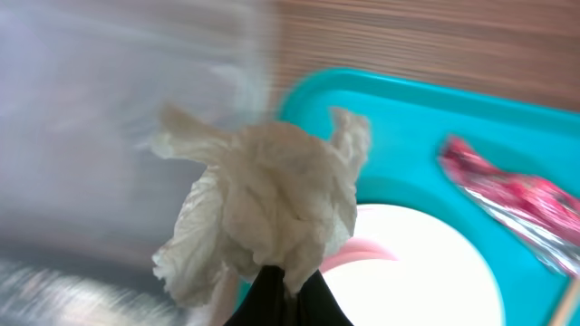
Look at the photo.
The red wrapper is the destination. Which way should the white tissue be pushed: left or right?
right

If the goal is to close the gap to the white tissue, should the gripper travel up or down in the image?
up

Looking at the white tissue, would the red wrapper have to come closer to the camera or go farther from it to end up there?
closer

